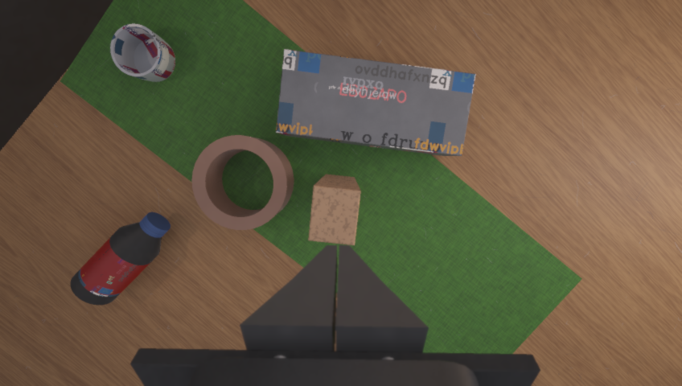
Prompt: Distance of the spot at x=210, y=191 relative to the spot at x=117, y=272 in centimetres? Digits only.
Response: 14

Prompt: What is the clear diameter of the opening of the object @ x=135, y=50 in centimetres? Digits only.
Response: 5

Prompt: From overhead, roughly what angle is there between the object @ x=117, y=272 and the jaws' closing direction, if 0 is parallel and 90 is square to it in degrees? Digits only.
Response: 45

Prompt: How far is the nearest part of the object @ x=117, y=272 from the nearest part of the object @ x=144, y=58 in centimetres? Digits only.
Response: 15

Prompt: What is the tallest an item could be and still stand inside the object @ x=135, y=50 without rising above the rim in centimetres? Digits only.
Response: 3

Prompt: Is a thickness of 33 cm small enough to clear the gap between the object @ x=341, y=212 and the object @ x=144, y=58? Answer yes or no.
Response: No.

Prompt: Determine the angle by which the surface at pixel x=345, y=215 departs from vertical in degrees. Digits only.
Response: 90

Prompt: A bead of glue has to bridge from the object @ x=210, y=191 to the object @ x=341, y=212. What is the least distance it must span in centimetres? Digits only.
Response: 4

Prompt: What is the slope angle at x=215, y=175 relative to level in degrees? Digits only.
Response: 90

